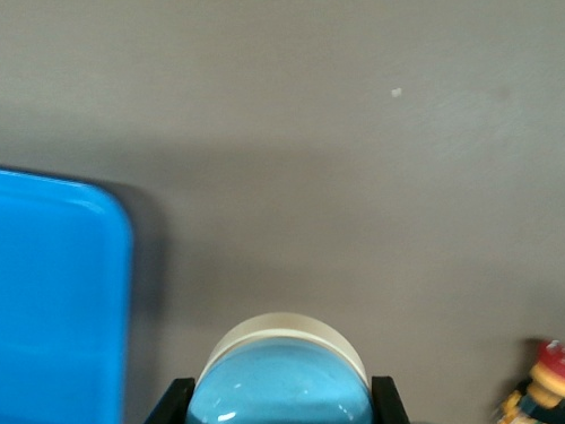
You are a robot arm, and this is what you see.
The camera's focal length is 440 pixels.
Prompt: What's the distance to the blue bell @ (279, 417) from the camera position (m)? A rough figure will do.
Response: 0.11 m

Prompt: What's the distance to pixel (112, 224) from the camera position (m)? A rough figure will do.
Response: 0.30 m

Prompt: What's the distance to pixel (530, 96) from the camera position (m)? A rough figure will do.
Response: 0.28 m

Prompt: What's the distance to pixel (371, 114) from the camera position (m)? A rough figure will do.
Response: 0.30 m

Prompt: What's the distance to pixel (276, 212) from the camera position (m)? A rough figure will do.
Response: 0.32 m

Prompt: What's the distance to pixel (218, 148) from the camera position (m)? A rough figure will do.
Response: 0.31 m

